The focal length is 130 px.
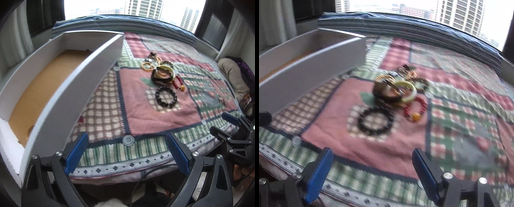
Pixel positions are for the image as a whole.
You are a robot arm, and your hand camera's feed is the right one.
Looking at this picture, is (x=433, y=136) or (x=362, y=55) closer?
(x=433, y=136)

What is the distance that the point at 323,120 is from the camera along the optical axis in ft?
0.849

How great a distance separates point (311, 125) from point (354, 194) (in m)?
0.168

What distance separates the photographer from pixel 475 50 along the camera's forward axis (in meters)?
0.581

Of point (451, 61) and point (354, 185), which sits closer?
point (354, 185)

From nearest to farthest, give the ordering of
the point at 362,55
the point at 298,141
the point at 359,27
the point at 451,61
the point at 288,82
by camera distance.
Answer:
the point at 298,141 < the point at 288,82 < the point at 362,55 < the point at 451,61 < the point at 359,27

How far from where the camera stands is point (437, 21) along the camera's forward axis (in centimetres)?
68.1

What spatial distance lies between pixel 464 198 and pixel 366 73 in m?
0.391

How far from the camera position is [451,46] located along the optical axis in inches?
24.34

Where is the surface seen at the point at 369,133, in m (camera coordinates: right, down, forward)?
(-0.032, 0.059, 0.246)

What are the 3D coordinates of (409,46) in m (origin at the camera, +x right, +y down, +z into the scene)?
(0.116, -0.275, 0.584)

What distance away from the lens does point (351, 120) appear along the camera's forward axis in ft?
0.881

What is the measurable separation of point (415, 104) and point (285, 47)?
1.837 feet

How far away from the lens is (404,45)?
0.583 m

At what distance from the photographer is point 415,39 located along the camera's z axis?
65.0 cm

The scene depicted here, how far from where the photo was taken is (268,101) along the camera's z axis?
0.214 m

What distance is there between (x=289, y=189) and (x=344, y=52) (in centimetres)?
36.3
